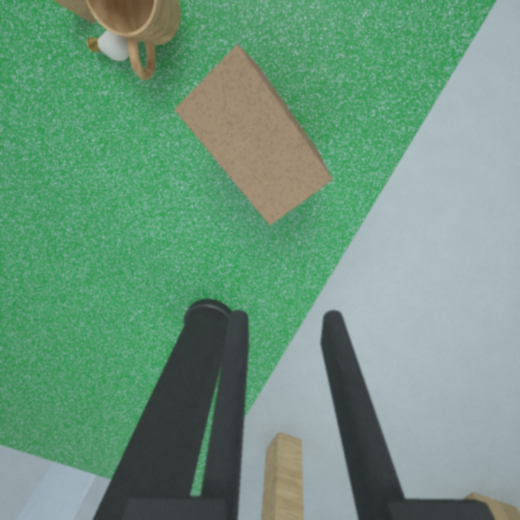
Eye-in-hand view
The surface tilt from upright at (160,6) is 1°.
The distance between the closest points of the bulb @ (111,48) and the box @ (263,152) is 11.3 centimetres.
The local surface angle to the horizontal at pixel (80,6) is 70°.
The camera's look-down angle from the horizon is 62°.
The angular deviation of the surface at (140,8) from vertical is 90°.
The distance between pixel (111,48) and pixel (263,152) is 24.4 centimetres.
